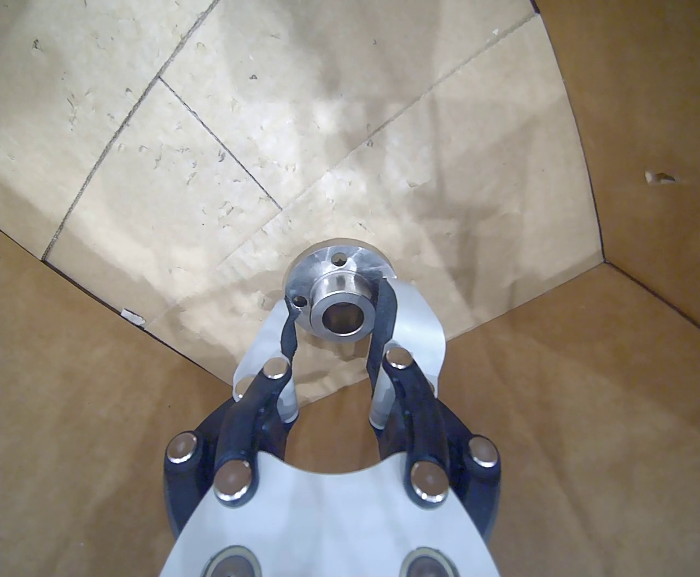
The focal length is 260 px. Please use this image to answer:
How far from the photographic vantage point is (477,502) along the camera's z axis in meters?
0.062

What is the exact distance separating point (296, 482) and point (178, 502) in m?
0.031

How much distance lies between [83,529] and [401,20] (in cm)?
21.7

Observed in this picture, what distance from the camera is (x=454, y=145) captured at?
0.104m

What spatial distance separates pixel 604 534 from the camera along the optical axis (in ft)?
0.245

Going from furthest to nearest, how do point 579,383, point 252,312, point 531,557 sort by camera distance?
point 252,312, point 579,383, point 531,557

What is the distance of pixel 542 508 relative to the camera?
89mm

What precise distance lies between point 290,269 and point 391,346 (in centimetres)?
6.4

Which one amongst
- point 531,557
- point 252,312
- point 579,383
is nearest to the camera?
point 531,557

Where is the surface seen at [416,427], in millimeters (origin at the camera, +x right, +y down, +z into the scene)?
(18, 35, 67)

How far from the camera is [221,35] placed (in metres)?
0.082

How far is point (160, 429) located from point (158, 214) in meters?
0.107

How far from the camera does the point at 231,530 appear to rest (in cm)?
5.6

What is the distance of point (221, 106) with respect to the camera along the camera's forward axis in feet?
0.309

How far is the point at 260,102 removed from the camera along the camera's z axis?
94 millimetres

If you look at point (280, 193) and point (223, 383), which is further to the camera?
point (223, 383)

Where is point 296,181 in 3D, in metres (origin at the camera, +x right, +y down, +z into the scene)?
(-0.021, -0.045, 0.110)

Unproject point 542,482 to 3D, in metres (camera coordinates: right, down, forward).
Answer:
(0.073, 0.070, 0.094)

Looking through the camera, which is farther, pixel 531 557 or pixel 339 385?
pixel 339 385

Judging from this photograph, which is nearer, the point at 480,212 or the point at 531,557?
the point at 531,557

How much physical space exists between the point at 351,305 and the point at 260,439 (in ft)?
0.214

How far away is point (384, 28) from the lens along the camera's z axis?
3.25 inches

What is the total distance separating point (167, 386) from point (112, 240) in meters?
0.082
